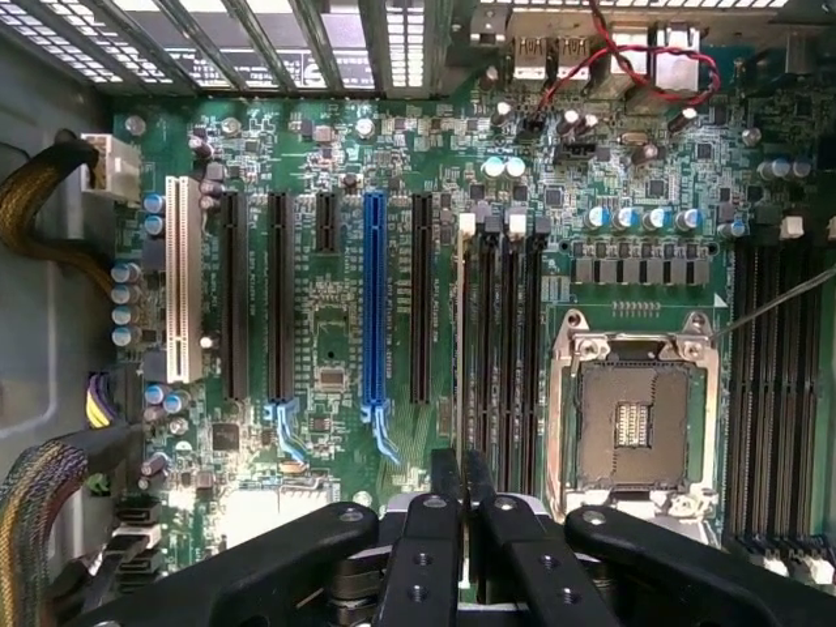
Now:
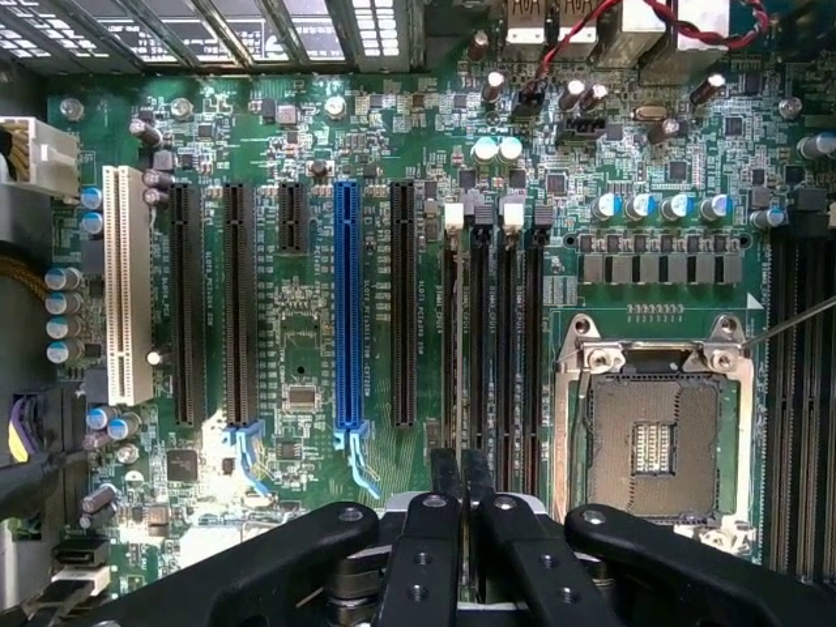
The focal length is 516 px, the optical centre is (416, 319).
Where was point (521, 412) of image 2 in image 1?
[521, 392]
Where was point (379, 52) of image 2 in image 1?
[405, 82]
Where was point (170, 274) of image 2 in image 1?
[219, 271]
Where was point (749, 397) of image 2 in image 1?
[714, 382]
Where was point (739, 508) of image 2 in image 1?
[705, 477]
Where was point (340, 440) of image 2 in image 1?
[367, 414]
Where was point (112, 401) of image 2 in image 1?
[171, 379]
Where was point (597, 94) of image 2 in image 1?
[589, 123]
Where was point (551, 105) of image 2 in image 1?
[550, 130]
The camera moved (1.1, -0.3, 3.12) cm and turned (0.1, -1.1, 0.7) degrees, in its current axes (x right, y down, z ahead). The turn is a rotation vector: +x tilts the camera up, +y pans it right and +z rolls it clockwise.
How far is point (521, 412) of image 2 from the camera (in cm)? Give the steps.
Match in image 1: (521, 392)
Lens distortion: small
With the camera's turn undone = (521, 392) rotated by (-0.1, 1.1, -0.7) degrees = (532, 392)
Parallax in y = 392 - 412 = -20 px
Pixels from centre = 392 - 319 = 73 px
Depth = (focal length * move down - pixels from centre * move ahead) / parallax = (516 * (-0.3) - 73 * 3.12) / (-20) = (-154.8 - 227.76) / (-20) = -382.56 / (-20) = 19.1 cm
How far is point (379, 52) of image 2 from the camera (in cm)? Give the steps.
Match in image 1: (405, 82)
Lens distortion: small
With the camera's turn undone = (405, 82) rotated by (-0.1, 1.1, -0.7) degrees = (412, 83)
Parallax in x = 412 - 379 = 33 px
Pixels from centre = 412 - 416 = -4 px
Depth = (focal length * move right - pixels from centre * move ahead) / parallax = (516 * 1.1 - (-4) * 3.12) / 33 = (567.6 - (-12.48)) / 33 = 580.08 / 33 = 17.6 cm
